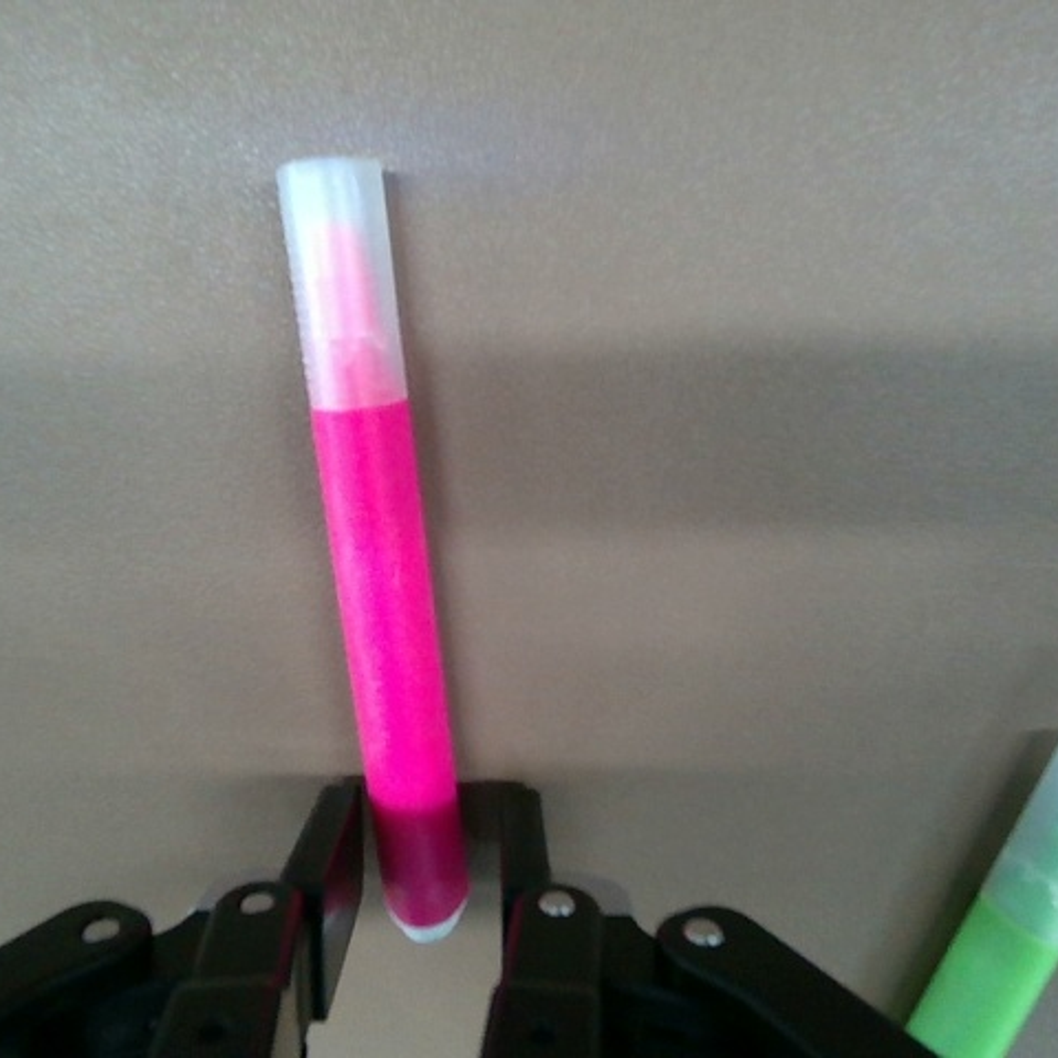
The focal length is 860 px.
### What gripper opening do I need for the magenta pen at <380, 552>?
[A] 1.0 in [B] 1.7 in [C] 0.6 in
C

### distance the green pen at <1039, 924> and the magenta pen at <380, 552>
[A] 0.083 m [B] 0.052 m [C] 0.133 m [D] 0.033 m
C

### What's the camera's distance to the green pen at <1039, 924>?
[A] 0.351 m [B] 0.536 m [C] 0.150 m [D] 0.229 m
C

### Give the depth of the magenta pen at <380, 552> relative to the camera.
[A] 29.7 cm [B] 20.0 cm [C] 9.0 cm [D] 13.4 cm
D

